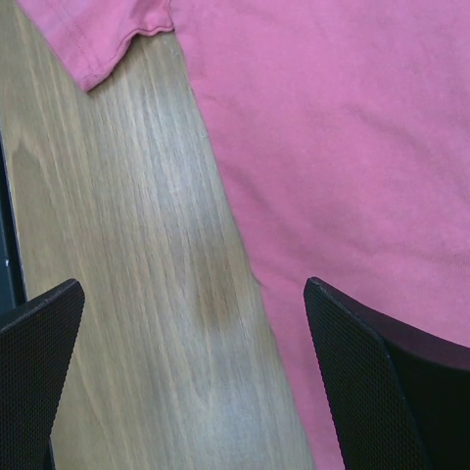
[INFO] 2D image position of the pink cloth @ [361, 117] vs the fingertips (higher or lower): higher
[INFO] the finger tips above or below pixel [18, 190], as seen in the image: below
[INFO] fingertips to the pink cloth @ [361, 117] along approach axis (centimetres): 11
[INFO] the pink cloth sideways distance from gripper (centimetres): 9 right
